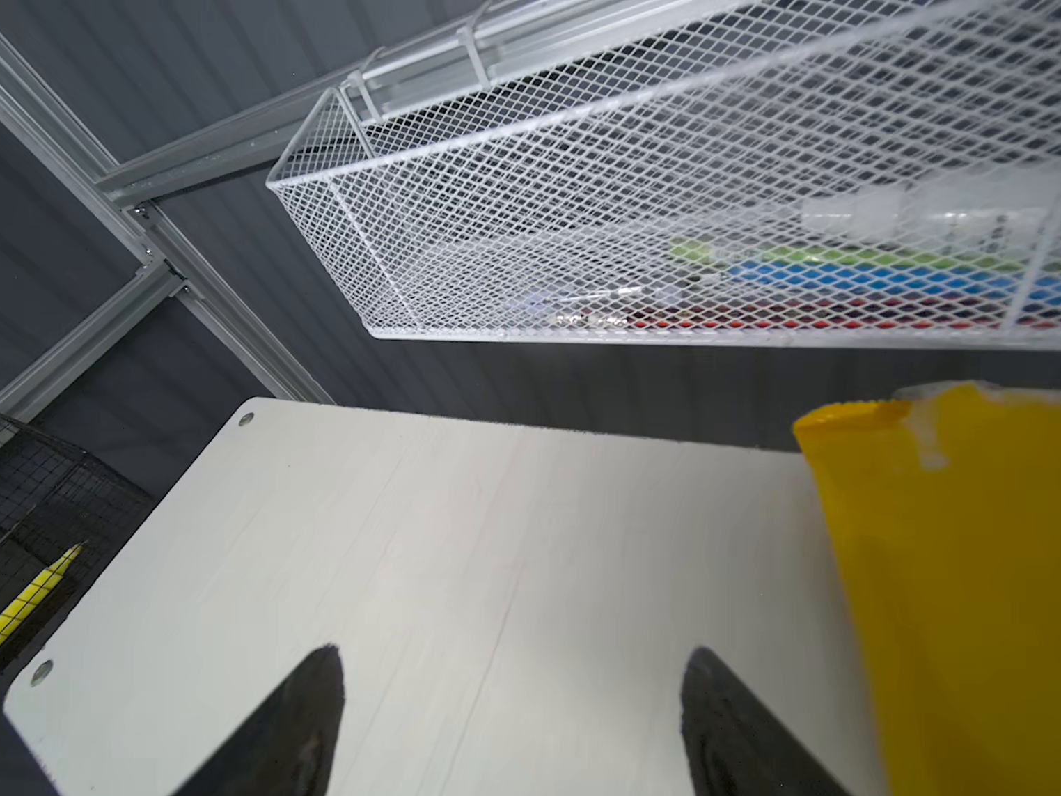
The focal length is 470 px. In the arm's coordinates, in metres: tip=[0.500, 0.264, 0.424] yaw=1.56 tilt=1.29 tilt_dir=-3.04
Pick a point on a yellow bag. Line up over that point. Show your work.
Yellow bag: pixel (1016, 506)
Where the gripper would land: (592, 752)
Error right in the image ≈ 0.111 m
Error up in the image ≈ 0.029 m
Image right, in the arm's axes = (cos(yaw), sin(yaw)) = (cos(1.56), sin(1.56)) = (0.011, 1.000)
Image up, in the arm's axes = (-sin(yaw), cos(yaw)) = (-1.000, 0.011)
Move = error right · image right + error up · image up = 0.111 · (0.011, 1.000) + 0.029 · (-1.000, 0.011) = (-0.028, 0.111) m
Goal = tip + move = (0.500, 0.264) + (-0.028, 0.111) = (0.472, 0.375) m
Length of the move = √((-0.028)² + 0.111²) = 0.114 m
Lined up already (within 0.02 m)? 0.114 ≥ 0.02, so no
